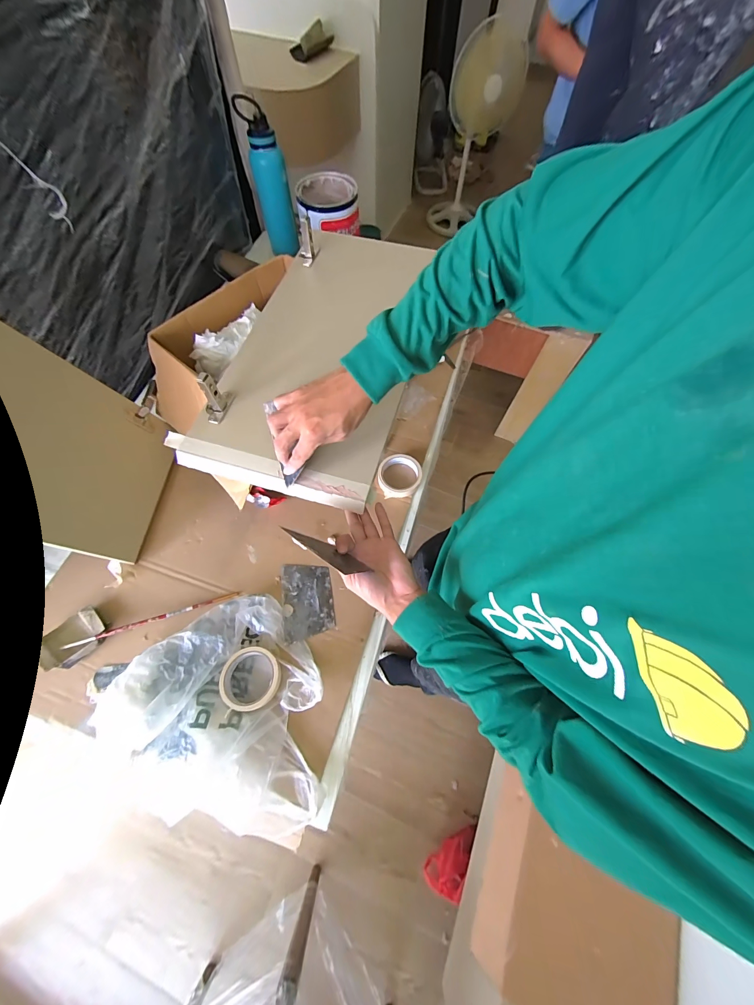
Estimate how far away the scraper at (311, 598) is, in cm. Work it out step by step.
Edge pixels: (304, 564), (304, 640)
True size ≈ 14.6 cm
Size in the image = 640 − 564 = 76 px
Focal length ≈ 330 px
Depth = focal length × true size ÷ size in the image = 330 × 14.6 ÷ 76 = 63.4 cm
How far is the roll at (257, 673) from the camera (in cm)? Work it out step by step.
Edge pixels: (249, 646), (249, 713)
True size ≈ 11.5 cm
Size in the image = 713 − 646 = 67 px
Depth = focal length × true size ÷ size in the image = 330 × 11.5 ÷ 67 = 56.6 cm
